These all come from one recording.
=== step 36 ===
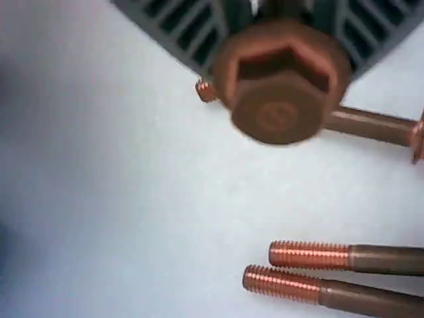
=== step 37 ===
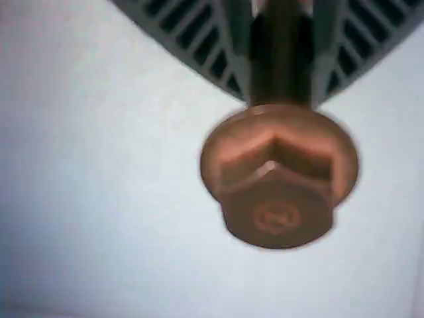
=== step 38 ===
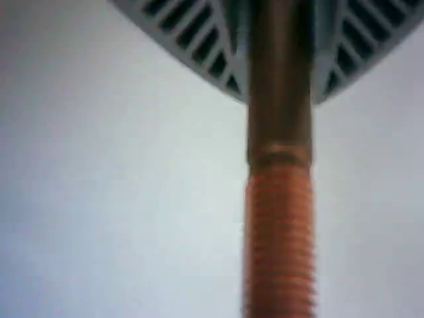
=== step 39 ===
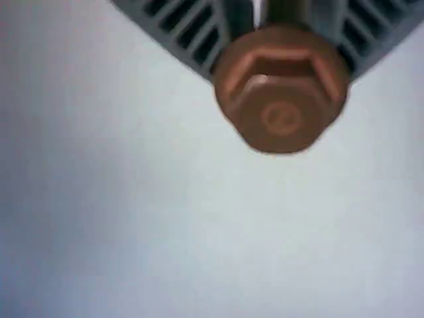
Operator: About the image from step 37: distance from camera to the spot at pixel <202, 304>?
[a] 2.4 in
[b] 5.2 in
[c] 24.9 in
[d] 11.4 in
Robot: [d] 11.4 in
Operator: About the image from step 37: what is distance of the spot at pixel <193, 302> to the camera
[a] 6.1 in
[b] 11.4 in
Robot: [b] 11.4 in
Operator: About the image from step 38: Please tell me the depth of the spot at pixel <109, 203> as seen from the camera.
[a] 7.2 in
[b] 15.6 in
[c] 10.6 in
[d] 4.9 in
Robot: [c] 10.6 in
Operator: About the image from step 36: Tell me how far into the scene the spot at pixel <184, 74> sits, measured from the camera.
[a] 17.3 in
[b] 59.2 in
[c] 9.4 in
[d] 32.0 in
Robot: [c] 9.4 in
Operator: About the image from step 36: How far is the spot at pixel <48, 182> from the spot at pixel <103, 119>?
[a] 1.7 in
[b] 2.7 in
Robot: [b] 2.7 in
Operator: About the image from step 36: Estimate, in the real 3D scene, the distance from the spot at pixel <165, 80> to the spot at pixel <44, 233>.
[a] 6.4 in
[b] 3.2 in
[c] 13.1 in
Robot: [a] 6.4 in
